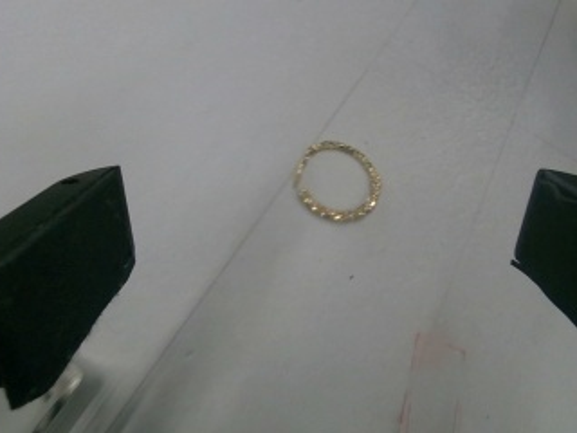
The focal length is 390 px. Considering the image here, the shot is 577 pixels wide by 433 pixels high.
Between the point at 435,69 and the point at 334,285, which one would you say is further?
the point at 435,69

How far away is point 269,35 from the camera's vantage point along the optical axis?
228 mm

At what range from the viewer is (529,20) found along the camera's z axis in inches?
11.25

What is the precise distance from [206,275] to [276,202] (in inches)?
1.83

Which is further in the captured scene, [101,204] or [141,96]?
[141,96]

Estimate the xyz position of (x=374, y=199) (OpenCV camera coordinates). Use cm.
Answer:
(4.2, -0.8, 19.2)

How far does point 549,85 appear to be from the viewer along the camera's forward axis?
0.847 ft

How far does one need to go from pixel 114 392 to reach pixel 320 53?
0.199 m

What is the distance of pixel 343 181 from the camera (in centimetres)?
19.4

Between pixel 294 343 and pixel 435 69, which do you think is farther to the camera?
pixel 435 69

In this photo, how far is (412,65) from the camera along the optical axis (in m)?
0.239

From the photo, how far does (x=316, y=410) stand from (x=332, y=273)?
5.5 cm

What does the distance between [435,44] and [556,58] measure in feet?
0.319

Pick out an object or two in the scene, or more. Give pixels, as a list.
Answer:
- ring (339, 183)

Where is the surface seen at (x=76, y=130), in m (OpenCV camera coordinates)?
(-0.097, -0.039, 0.181)

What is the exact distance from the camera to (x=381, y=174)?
0.658 feet

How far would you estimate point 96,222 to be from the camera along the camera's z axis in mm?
75

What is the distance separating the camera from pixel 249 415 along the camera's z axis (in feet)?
0.471
